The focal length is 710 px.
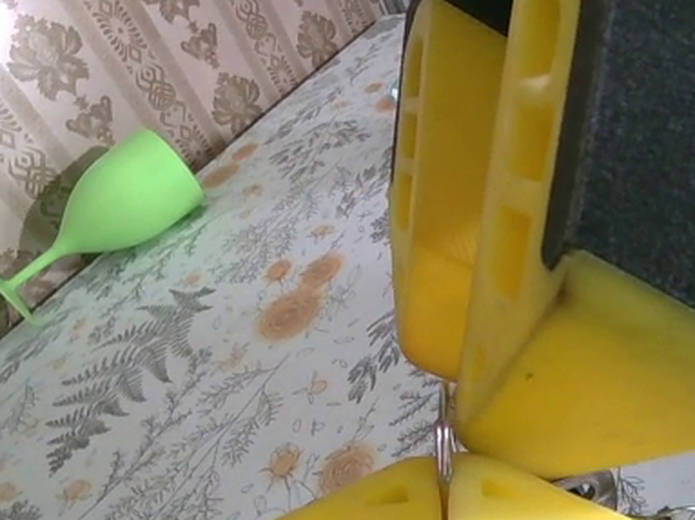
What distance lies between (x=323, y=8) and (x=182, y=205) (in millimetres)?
352

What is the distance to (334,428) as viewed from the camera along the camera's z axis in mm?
368

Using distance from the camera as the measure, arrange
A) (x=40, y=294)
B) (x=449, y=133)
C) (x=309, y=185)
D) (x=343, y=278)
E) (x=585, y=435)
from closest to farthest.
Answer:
(x=585, y=435) < (x=449, y=133) < (x=343, y=278) < (x=309, y=185) < (x=40, y=294)

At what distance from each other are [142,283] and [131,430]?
0.170 metres

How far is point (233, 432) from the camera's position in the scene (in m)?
0.400

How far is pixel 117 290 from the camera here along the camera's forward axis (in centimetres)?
59.2

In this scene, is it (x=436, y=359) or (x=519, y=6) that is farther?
(x=436, y=359)

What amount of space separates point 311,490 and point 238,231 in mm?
284

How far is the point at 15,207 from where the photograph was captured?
0.625 meters

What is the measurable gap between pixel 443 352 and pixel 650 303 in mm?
63

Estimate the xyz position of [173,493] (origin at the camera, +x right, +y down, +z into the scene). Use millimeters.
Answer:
(-89, 121, 383)

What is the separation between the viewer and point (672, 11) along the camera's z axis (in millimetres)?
55

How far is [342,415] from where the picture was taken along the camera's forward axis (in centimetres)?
37.3

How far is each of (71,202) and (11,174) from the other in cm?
6.2

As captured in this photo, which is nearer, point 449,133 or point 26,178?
point 449,133

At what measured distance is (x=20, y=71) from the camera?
61.6 cm

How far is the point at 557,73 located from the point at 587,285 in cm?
2.1

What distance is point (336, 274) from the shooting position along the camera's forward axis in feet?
1.566

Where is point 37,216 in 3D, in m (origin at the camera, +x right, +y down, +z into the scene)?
(-0.264, -0.038, 0.639)

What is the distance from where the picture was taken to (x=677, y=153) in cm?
5.7

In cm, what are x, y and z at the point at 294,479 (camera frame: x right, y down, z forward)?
(-2.5, 10.7, 35.4)

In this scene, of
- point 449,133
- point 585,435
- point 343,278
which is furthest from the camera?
point 343,278

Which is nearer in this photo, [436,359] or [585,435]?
[585,435]
